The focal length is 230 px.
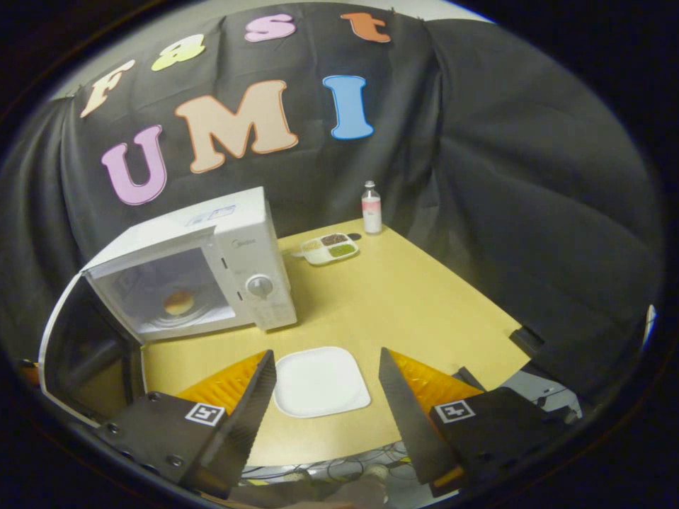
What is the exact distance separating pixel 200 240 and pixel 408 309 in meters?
0.421

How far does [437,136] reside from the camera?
2.590 feet

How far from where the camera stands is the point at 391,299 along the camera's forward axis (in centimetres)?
47.8

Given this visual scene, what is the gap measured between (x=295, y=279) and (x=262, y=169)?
42.7 centimetres

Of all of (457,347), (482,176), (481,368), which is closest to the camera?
(481,368)

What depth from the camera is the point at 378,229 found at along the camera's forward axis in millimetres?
749

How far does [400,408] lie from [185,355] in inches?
18.56

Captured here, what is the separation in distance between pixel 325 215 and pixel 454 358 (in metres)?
0.679

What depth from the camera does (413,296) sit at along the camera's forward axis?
474 millimetres

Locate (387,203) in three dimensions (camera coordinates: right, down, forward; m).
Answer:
(0.197, -0.235, 0.884)

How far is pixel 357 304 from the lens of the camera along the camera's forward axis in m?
0.478

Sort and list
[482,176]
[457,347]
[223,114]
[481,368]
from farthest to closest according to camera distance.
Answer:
[482,176]
[223,114]
[457,347]
[481,368]

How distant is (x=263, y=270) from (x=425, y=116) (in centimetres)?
92.7

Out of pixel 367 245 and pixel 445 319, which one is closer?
pixel 445 319

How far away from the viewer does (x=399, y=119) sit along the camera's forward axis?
70.5cm

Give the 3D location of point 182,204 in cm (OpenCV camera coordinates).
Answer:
(-53.3, -20.1, 61.7)

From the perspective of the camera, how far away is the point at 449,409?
6.1 cm

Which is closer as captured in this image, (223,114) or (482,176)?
(223,114)

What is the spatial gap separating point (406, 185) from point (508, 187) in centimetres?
42.4

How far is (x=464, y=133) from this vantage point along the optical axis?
2.241ft

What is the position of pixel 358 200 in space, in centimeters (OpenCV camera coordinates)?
(7.5, -23.4, 84.1)

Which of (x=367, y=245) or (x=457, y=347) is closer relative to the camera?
(x=457, y=347)

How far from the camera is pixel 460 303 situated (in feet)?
1.415
